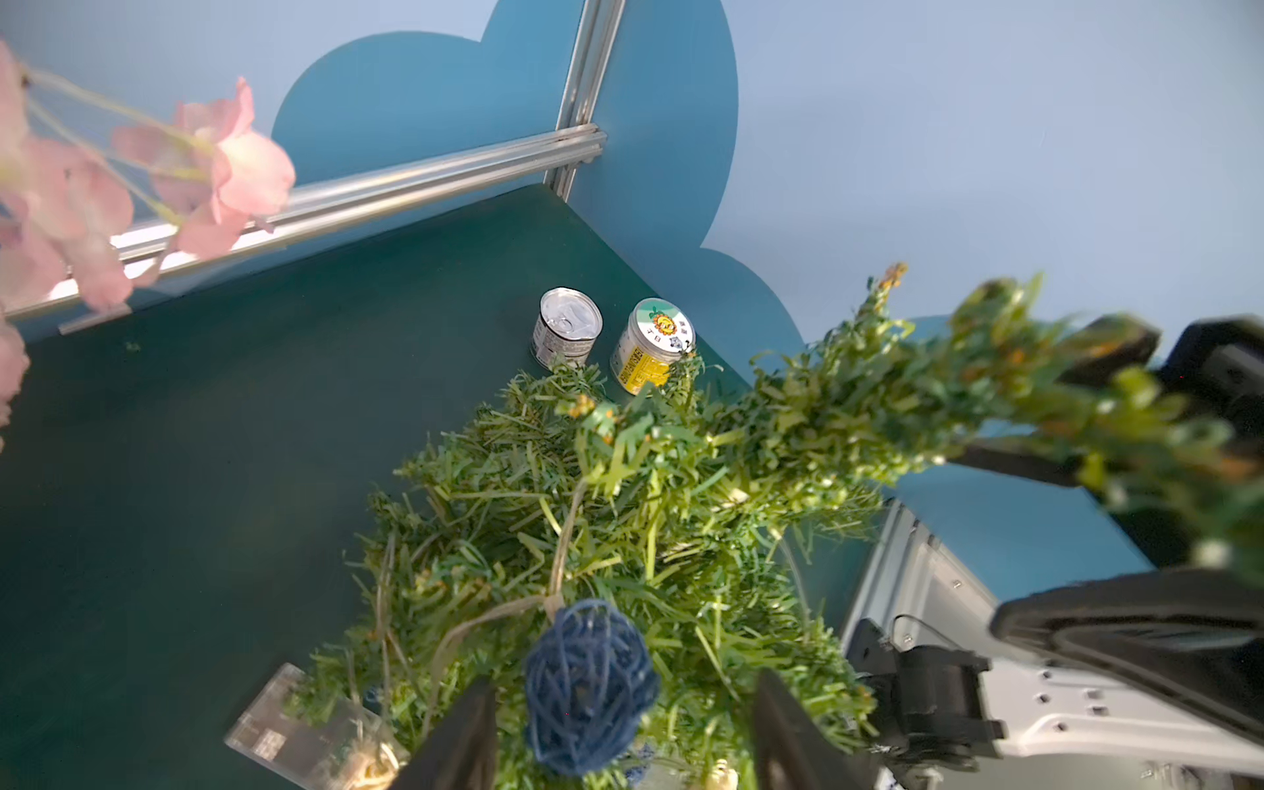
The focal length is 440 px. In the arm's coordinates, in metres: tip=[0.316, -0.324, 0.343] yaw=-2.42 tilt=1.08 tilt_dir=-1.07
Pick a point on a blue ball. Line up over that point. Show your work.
Blue ball: pixel (588, 684)
Going straight down, the gripper lands at: (624, 675)
Error right in the image ≈ -0.010 m
Error up in the image ≈ -0.002 m
Image right, in the arm's axes = (cos(yaw), sin(yaw)) = (cos(-2.42), sin(-2.42)) = (-0.751, -0.661)
Image up, in the arm's axes = (-sin(yaw), cos(yaw)) = (0.661, -0.751)
Move = error right × image right + error up × image up = -0.010 × (-0.751, -0.661) + (-0.002) × (0.661, -0.751) = (0.006, 0.008) m
Target = tip + move = (0.316, -0.324) + (0.006, 0.008) = (0.322, -0.316) m
Distance to move = √(0.006² + 0.008²) = 0.010 m
Lined up before moving (within 0.02 m)? 0.010 < 0.02, so yes
